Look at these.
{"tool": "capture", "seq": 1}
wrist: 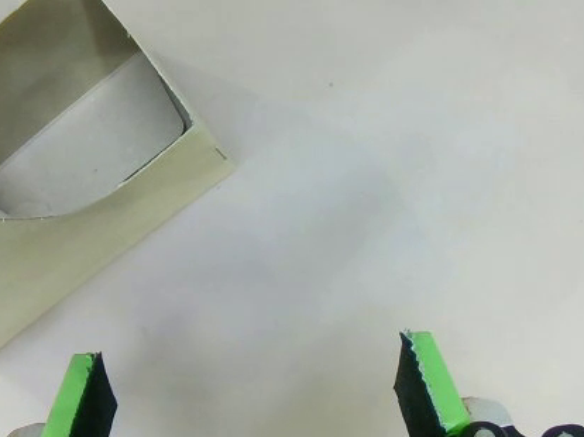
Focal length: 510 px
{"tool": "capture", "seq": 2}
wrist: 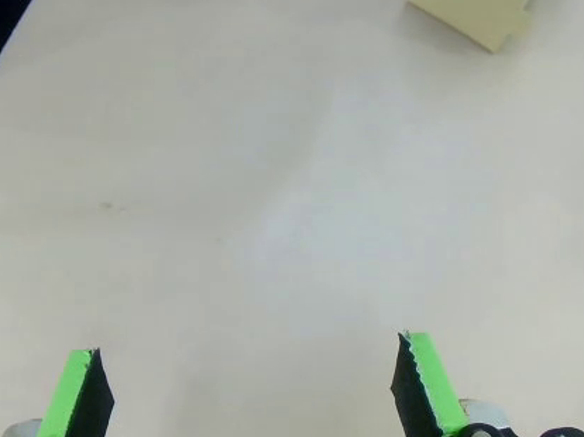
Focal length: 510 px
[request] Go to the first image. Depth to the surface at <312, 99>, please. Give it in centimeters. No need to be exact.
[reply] 25 cm.
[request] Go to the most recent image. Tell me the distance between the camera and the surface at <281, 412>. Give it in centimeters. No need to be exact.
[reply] 34 cm.
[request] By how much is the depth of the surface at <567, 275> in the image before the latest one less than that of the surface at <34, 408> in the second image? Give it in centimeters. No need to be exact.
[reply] 12 cm.
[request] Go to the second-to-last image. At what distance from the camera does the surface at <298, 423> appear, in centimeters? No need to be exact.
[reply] 23 cm.
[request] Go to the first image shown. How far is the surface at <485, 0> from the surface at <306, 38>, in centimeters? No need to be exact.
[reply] 10 cm.
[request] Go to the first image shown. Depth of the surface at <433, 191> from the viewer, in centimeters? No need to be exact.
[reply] 24 cm.
